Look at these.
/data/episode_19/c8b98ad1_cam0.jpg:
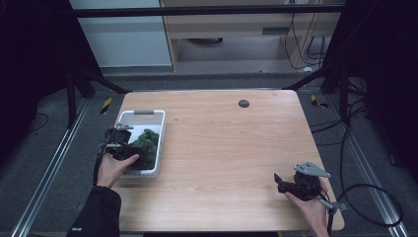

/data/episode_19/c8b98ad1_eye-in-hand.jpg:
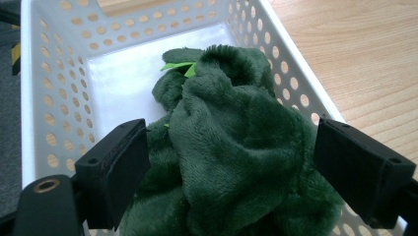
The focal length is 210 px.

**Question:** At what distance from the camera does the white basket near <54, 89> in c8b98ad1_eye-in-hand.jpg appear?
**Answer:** The white basket near <54, 89> in c8b98ad1_eye-in-hand.jpg sits about 15.1 centimeters away.

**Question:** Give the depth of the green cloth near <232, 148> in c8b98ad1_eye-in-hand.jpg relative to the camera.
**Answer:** Around 10.6 centimeters.

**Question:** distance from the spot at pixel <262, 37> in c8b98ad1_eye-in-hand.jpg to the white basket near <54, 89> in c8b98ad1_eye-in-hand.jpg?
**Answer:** My estimate is 15.8 centimeters.

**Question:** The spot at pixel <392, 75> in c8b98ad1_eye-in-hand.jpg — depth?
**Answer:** About 21.8 centimeters from the camera.

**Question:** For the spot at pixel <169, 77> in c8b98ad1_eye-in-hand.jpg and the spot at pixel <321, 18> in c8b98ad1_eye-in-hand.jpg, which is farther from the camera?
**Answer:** That would be the spot at pixel <321, 18> in c8b98ad1_eye-in-hand.jpg.

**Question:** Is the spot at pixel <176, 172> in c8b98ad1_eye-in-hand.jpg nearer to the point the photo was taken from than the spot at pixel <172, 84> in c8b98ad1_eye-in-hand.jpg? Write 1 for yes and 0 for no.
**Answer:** 1

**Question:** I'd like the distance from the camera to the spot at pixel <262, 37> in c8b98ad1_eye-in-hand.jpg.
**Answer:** Somewhere near 16.8 centimeters.

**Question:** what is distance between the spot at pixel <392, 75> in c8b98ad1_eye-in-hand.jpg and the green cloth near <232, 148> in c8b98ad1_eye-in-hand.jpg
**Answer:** Roughly 21.8 centimeters in a straight line.

